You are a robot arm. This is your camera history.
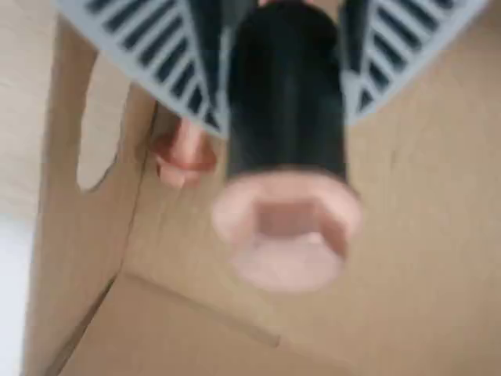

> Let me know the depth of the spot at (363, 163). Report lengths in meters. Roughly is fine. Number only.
0.21
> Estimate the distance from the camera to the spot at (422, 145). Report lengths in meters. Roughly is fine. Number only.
0.20
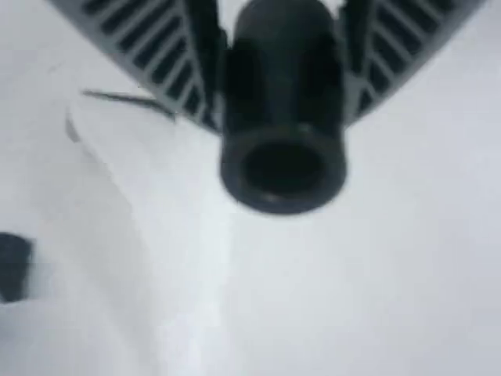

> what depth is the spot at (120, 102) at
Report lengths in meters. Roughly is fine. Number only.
0.21
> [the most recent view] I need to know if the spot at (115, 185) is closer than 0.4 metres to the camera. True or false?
true
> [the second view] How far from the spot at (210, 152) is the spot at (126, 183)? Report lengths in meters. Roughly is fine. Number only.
0.06
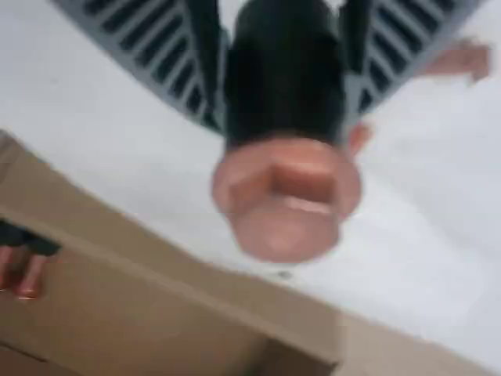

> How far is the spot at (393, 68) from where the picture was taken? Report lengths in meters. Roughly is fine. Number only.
0.11
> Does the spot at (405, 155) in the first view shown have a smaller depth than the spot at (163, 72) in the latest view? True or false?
false
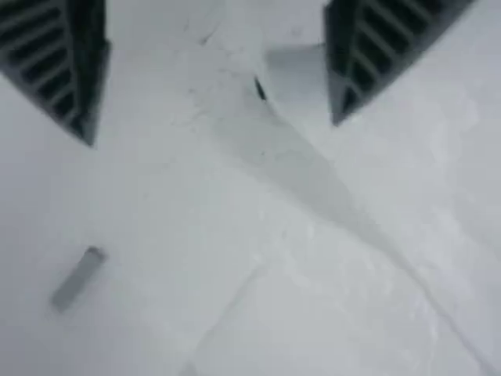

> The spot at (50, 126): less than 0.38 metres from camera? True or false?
true
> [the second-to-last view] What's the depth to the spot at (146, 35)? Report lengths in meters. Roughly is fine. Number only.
0.10
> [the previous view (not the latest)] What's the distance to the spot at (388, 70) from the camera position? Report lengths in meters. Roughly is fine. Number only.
0.11
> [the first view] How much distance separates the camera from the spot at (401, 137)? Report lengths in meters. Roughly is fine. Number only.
0.20
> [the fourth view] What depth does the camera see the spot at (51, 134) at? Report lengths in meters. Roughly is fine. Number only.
0.24
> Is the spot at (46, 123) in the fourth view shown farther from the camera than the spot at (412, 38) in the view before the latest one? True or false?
true
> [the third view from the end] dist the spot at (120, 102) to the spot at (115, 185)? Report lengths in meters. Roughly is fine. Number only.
0.06
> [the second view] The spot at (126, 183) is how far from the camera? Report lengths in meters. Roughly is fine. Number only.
0.23
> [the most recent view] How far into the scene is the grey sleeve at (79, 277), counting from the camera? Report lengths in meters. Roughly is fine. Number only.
0.27
